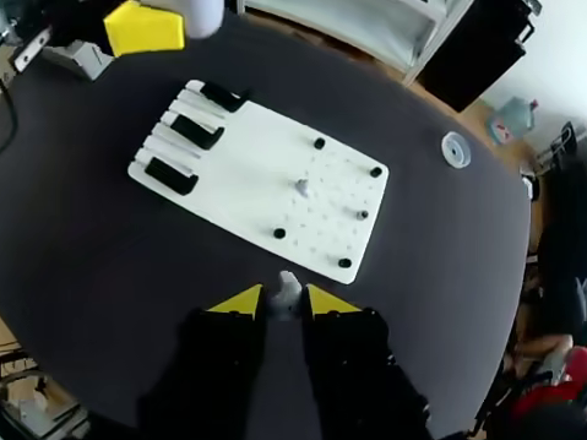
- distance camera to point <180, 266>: 0.263 m
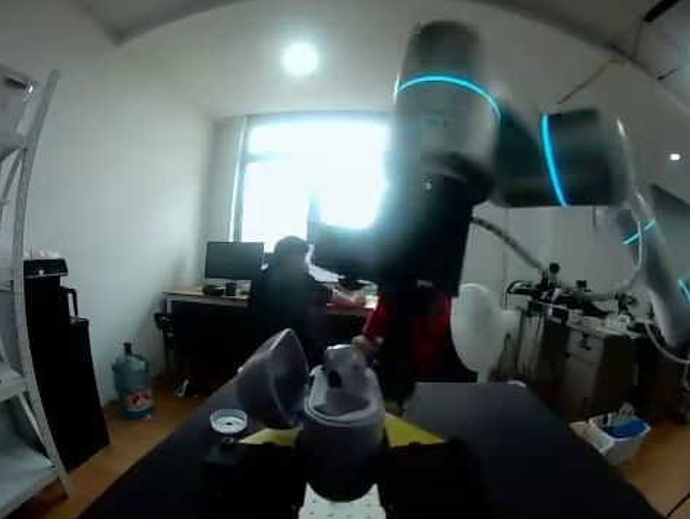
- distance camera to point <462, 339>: 1.085 m
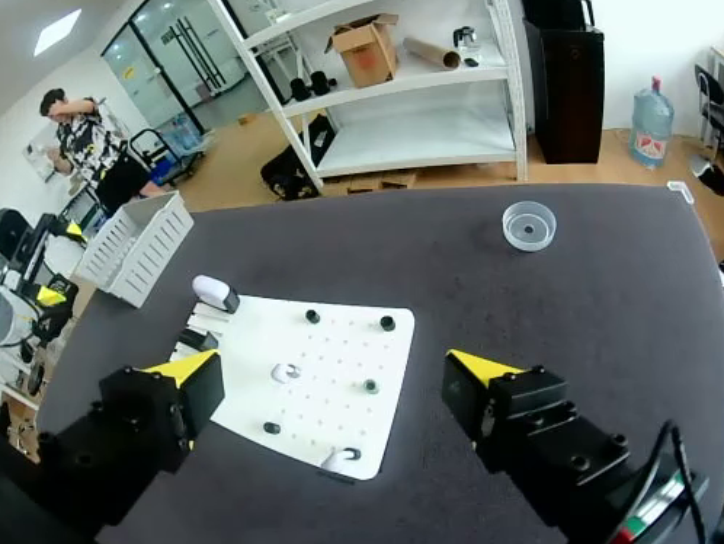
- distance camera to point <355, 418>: 0.242 m
